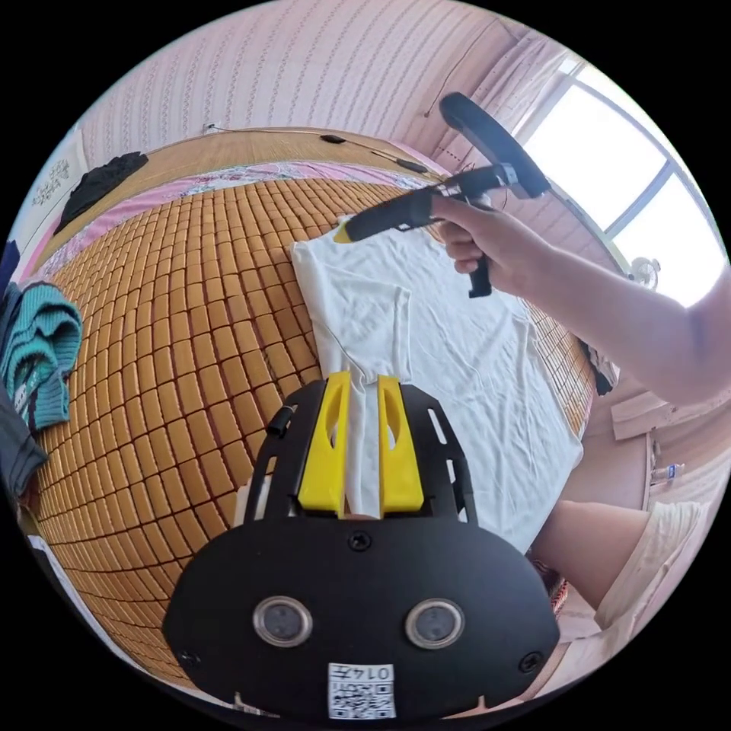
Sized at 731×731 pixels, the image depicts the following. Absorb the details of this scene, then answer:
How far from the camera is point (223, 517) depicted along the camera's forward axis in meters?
0.124

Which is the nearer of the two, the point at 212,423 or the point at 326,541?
the point at 326,541

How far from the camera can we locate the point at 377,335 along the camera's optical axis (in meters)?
0.242

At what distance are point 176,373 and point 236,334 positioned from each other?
0.072 metres

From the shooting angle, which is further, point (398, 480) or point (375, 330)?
point (375, 330)

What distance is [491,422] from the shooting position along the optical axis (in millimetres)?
246

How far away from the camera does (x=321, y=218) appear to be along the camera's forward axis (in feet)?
0.985

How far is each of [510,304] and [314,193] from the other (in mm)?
470

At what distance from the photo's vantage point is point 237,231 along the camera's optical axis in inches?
9.47

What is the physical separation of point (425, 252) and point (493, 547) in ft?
1.332

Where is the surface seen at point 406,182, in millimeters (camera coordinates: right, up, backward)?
(127, 635, -537)

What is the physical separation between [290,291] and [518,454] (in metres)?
0.364

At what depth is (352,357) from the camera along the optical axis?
221 mm

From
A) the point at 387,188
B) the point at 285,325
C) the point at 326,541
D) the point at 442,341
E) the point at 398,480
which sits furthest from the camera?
the point at 387,188

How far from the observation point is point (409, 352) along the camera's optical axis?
24.7 cm

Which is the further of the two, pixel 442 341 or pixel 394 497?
pixel 442 341

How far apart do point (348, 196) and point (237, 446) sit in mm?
491

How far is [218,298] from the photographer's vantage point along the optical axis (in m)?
0.194

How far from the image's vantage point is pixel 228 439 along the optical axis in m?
0.152

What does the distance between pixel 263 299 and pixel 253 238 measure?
123 millimetres

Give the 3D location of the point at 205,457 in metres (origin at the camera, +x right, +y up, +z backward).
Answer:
(-0.135, -0.070, -0.139)

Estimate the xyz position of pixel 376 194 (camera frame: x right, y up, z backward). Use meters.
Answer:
(0.019, 0.432, -0.412)

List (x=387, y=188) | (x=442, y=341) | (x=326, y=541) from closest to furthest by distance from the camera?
1. (x=326, y=541)
2. (x=442, y=341)
3. (x=387, y=188)
